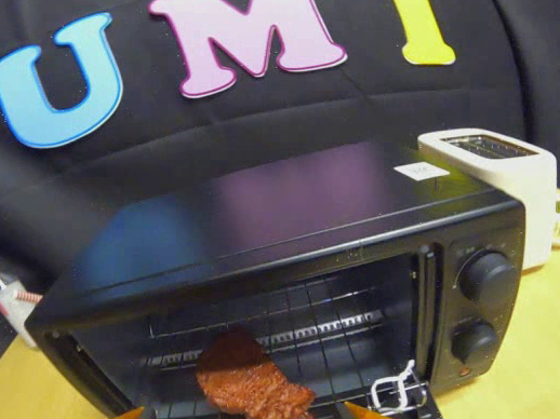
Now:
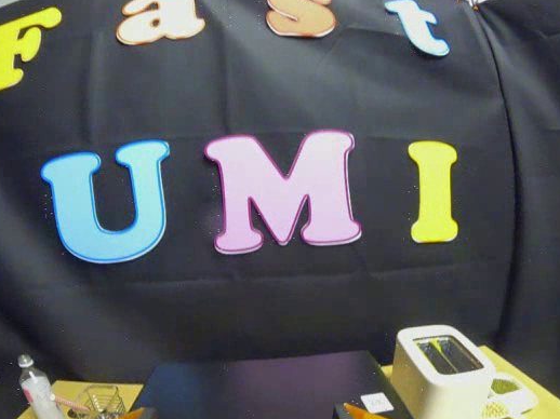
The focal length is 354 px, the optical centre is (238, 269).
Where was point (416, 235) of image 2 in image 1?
[410, 57]
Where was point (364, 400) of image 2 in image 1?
[402, 169]
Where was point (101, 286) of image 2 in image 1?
[69, 171]
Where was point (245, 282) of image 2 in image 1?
[226, 124]
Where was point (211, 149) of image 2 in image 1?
[156, 6]
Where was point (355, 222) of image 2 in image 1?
[336, 46]
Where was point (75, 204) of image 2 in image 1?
[22, 97]
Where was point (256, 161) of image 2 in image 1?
[208, 4]
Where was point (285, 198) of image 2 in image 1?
[250, 31]
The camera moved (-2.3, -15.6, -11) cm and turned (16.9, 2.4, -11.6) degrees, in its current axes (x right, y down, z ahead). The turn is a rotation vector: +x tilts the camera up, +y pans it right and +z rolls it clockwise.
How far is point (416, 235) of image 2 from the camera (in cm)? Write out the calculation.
Match in image 1: (410, 57)
Lens distortion: too large to triangulate
Estimated depth ≈ 85.2 cm
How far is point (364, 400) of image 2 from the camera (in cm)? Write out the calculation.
Match in image 1: (402, 169)
Lens distortion: too large to triangulate
Estimated depth ≈ 35.8 cm
